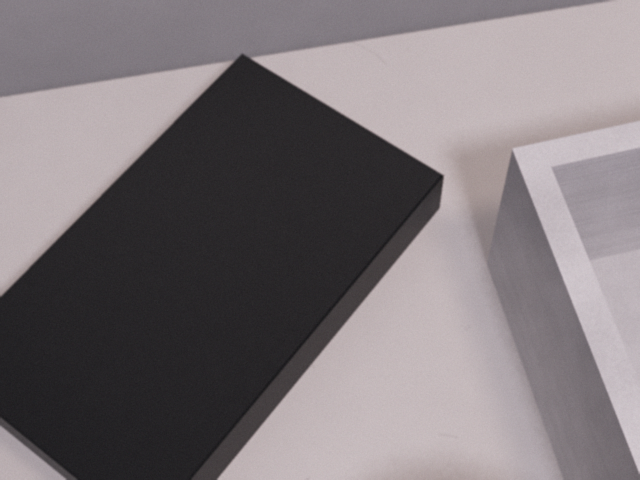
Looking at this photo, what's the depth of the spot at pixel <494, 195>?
about 16.5 inches

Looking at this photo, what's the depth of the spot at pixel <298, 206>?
about 15.4 inches

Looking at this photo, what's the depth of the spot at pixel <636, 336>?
about 15.2 inches

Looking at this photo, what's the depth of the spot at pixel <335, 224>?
about 15.2 inches

